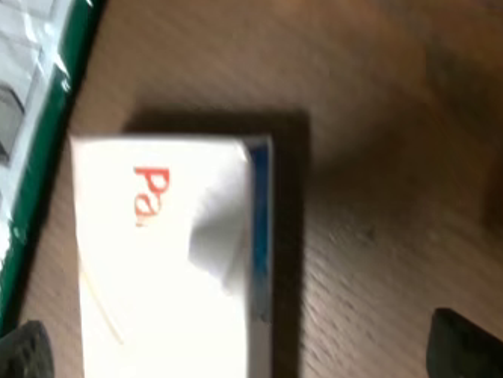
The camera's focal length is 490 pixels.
If the box seen at <174, 197> were slid straight up to the top edge of the photo, would it still be in the right half?

No.

If the box seen at <174, 197> must end up exactly halfway across the photo, which way does it travel, left or right?

Right.

